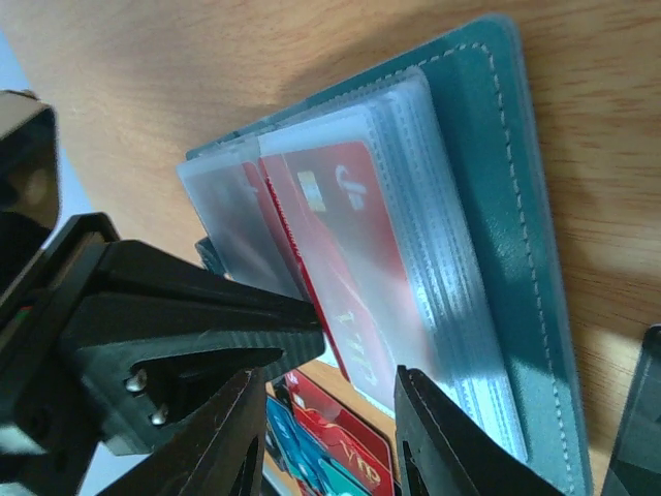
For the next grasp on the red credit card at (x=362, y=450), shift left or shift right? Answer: right
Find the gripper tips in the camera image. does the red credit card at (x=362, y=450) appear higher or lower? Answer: lower
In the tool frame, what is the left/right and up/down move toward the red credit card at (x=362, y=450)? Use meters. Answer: right: 0.016 meters / down: 0.108 meters
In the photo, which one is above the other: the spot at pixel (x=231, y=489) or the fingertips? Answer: the fingertips
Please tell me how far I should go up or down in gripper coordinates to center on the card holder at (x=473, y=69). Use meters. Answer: up: 0.069 meters
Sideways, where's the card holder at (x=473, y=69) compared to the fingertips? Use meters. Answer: right: 0.025 meters
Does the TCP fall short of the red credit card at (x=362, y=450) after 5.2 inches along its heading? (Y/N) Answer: N
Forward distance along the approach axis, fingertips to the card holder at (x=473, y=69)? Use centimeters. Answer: about 0.6 centimeters
